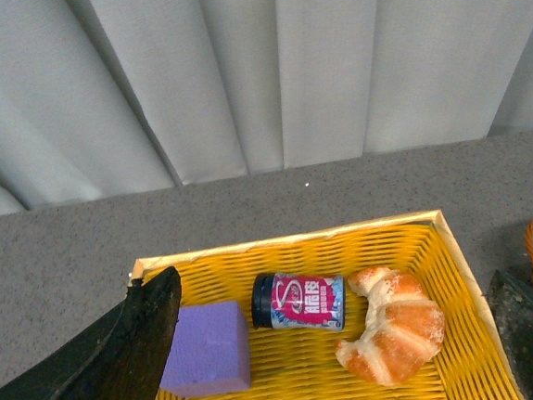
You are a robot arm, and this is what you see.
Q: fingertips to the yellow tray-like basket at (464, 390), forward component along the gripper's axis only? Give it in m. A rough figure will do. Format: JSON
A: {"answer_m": 0.10}
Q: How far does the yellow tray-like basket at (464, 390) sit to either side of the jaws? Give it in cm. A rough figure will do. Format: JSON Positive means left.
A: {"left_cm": -12}
